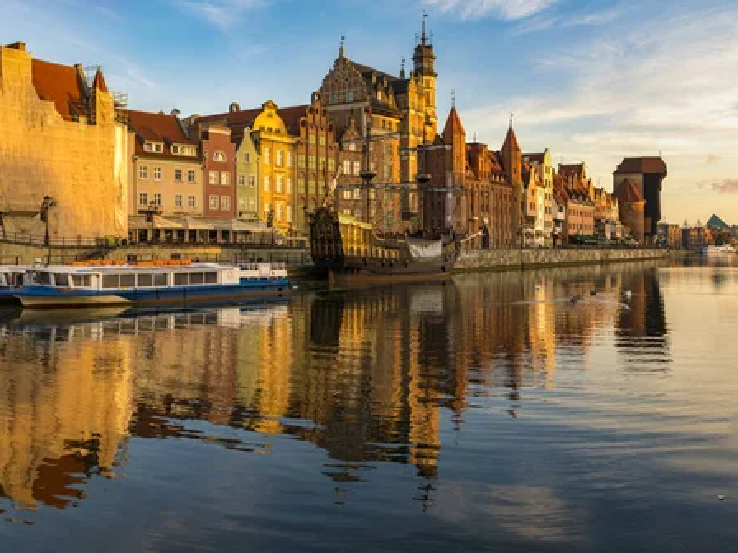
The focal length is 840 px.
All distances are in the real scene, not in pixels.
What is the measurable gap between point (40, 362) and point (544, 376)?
17.2 m

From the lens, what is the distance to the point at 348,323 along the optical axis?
45.2 meters

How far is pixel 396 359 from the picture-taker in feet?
102

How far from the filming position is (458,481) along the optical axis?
49.7 ft

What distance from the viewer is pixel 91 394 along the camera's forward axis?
2352cm

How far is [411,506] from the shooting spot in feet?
44.8

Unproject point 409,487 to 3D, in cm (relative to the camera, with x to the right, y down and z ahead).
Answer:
(70, 369, 1467)

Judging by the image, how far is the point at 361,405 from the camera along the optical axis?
22.1 meters

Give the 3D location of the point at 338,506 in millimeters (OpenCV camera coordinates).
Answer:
(-495, 3740, 13682)

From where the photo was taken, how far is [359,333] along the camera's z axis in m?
40.4

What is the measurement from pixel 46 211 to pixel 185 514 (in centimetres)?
6601

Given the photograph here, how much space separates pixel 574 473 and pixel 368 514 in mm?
4448

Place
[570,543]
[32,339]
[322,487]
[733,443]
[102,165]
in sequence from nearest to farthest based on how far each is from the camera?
[570,543] < [322,487] < [733,443] < [32,339] < [102,165]

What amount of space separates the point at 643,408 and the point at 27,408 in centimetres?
1578

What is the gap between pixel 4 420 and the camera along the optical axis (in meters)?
19.8

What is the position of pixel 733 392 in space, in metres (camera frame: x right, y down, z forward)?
(10.57, 3.37, 24.32)

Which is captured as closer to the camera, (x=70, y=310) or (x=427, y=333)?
(x=427, y=333)

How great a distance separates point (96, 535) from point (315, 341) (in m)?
24.6

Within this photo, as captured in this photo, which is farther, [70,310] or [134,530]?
[70,310]

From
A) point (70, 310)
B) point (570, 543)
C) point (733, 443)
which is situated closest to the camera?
point (570, 543)

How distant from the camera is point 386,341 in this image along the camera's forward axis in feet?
121

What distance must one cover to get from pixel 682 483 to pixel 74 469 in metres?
11.1

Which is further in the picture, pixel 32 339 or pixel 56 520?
pixel 32 339
